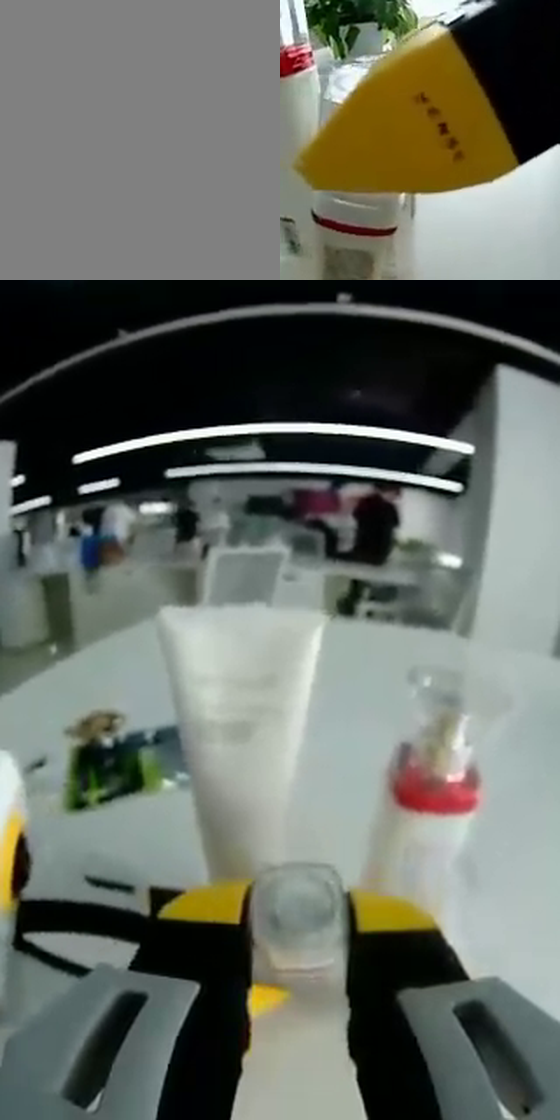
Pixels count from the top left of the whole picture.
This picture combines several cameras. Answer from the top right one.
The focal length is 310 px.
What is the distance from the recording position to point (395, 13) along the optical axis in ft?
2.79

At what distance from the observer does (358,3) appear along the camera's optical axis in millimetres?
778

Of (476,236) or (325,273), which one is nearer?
(325,273)

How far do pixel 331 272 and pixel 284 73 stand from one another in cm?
8.8

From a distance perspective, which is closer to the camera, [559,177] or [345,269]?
[345,269]

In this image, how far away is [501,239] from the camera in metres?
0.20

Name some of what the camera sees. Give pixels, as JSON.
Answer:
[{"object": "small clear bottle", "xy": [348, 253]}]

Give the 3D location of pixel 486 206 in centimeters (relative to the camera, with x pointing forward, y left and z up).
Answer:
(23.2, -5.3, -5.0)

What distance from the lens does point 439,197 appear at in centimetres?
24.2

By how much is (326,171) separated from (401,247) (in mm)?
136

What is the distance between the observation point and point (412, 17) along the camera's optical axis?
911mm

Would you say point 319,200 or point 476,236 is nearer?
point 319,200

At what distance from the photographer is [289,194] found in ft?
0.47

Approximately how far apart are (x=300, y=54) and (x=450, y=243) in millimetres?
146

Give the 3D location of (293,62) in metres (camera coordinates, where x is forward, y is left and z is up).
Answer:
(0.129, 0.057, 0.037)

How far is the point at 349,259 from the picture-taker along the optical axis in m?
0.09

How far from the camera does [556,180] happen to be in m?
0.26

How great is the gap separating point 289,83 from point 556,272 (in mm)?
185
